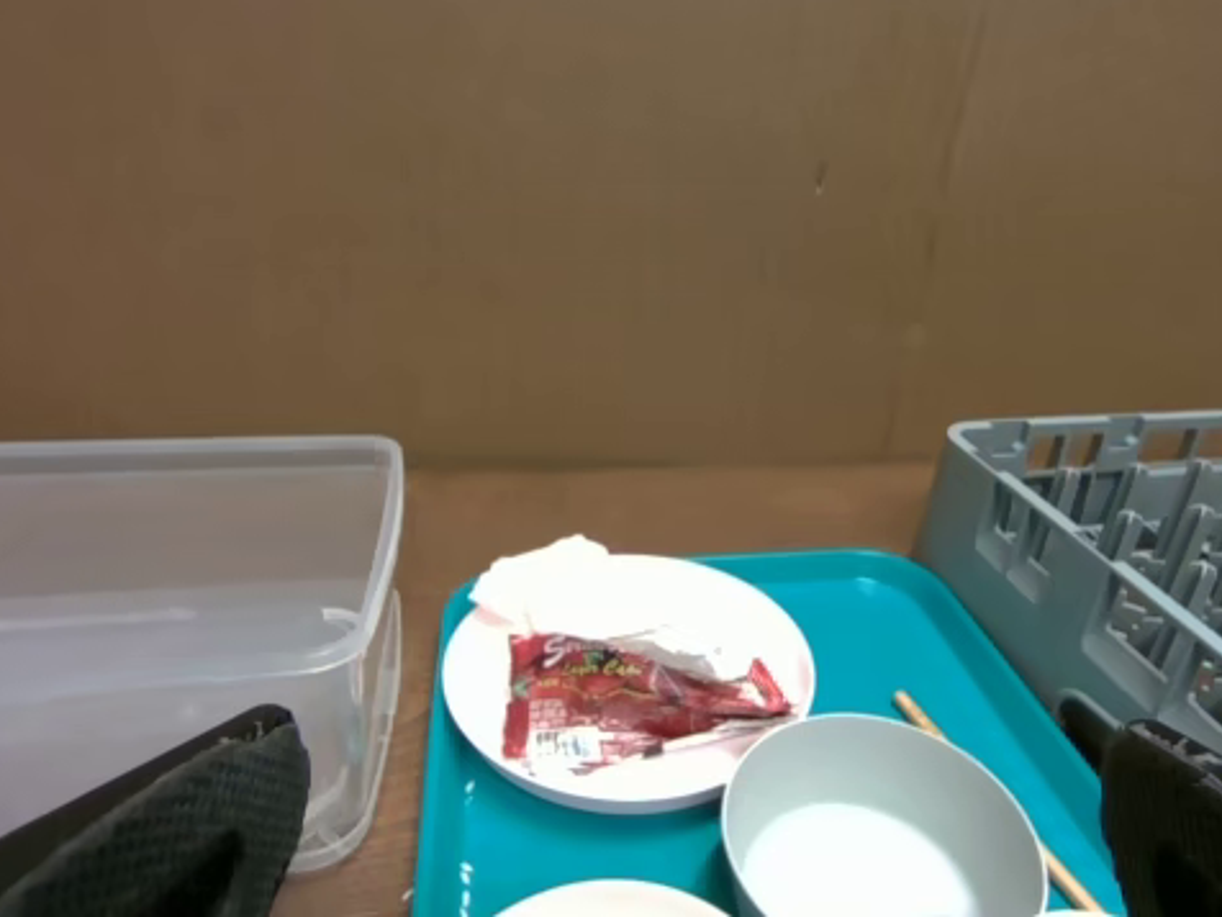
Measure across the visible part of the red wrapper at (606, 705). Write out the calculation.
Actual size ≈ 11.9 cm
Edges: (512, 697), (768, 719)
Size in the image = √((768 − 512)² + (719 − 697)²) = 257 px
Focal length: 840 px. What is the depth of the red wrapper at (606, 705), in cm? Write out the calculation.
Depth = focal length × actual size ÷ size in the image = 840 × 11.9 ÷ 257 = 38.9 cm
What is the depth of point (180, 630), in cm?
44.1
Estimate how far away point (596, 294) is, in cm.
60.8
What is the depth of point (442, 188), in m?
0.56
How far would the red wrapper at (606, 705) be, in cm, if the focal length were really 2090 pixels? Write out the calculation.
Depth = focal length × actual size ÷ size in the image = 2090 × 11.9 ÷ 257 = 96.8 cm
